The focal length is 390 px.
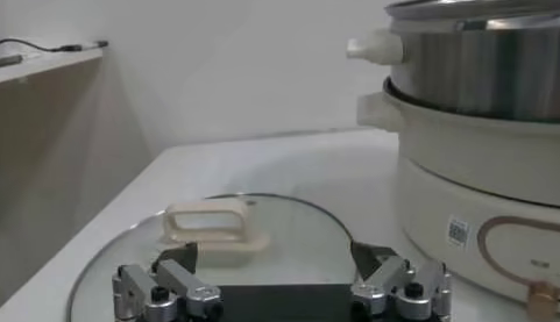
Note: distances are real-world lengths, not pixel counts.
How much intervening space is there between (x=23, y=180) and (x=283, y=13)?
2.235ft

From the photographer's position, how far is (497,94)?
0.818 feet

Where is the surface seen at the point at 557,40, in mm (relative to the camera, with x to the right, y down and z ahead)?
(151, -66, 221)

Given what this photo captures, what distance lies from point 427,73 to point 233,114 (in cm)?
47.7

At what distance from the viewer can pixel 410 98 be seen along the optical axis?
31.6 cm

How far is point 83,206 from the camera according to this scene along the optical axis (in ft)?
2.745

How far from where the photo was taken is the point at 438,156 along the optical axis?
30.3 cm

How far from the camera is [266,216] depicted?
458mm

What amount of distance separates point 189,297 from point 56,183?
814 mm

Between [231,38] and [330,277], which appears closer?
[330,277]

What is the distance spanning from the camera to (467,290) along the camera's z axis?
12.41 inches

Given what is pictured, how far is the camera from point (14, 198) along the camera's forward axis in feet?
2.789

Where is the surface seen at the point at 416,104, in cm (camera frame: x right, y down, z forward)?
(10.4, -4.4, 30.4)

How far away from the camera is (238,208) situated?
1.176 ft

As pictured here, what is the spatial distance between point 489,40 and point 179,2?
21.80 inches

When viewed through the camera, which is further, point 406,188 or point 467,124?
point 406,188

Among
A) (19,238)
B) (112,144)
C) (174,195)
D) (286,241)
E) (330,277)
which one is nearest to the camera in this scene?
(330,277)

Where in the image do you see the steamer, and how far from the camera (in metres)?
(508, 116), 0.248 metres
